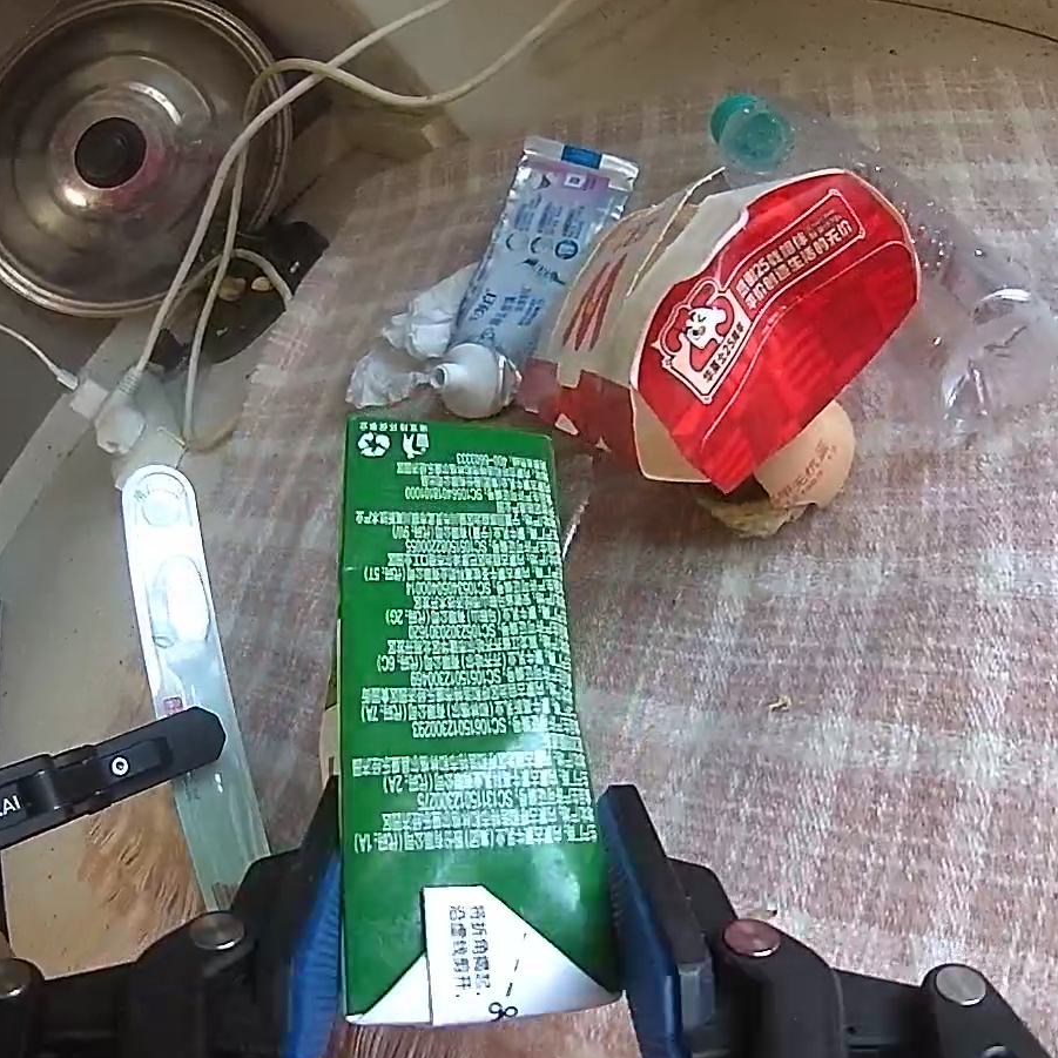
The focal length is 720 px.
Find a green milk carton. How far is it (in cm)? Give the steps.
Pixel: (455, 639)
Opposite edges: (337, 722), (575, 713)
Size in the image = √((575 - 337)² + (722 - 713)²) = 238 px
Actual size ≈ 3.5 cm
Distance = focal length · actual size / size in the image = 720 · 3.5 / 238 = 10.6 cm
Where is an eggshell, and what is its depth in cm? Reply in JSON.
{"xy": [807, 467], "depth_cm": 18.1}
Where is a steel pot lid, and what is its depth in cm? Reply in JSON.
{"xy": [127, 156], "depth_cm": 45.9}
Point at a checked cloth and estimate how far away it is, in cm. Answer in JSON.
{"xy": [995, 674], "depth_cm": 14.3}
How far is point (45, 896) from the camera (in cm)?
36.6
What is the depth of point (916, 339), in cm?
19.9
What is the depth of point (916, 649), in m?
0.158
